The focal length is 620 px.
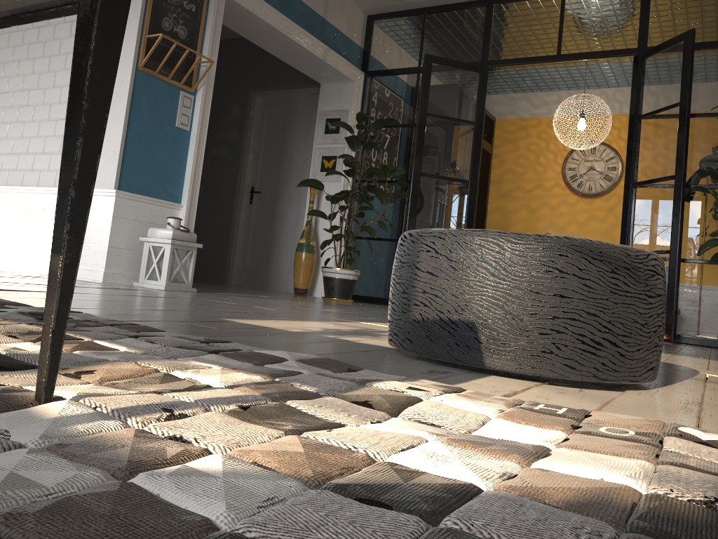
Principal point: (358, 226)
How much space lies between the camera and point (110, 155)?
3995mm

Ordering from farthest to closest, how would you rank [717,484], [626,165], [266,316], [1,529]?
[626,165] > [266,316] > [717,484] > [1,529]

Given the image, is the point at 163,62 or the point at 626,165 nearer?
the point at 163,62

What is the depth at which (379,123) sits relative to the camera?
566 centimetres

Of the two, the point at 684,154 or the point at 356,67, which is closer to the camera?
the point at 684,154

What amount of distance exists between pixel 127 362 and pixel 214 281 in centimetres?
650

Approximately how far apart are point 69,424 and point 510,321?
1027 millimetres

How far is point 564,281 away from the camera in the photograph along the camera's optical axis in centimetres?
139

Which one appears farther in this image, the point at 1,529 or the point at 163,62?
the point at 163,62

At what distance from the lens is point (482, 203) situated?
8187 mm

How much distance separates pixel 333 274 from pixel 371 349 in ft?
12.1

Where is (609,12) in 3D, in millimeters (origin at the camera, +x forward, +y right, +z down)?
(5328, 2153, -1843)

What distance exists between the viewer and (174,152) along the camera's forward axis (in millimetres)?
4364

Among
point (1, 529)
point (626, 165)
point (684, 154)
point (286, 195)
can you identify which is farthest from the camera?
point (286, 195)

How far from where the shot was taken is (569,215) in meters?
7.86

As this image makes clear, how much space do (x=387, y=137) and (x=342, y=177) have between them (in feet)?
1.97

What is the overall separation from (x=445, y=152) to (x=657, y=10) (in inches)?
82.0

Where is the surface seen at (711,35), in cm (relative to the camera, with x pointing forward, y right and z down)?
(491, 279, -152)

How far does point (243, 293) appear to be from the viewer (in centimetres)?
486

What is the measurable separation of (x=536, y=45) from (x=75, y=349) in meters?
5.38

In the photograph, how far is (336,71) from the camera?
6.13 meters

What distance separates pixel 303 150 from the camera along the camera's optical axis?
7.03 meters

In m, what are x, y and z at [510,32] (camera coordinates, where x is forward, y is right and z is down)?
(5.75, 1.40, -1.80)
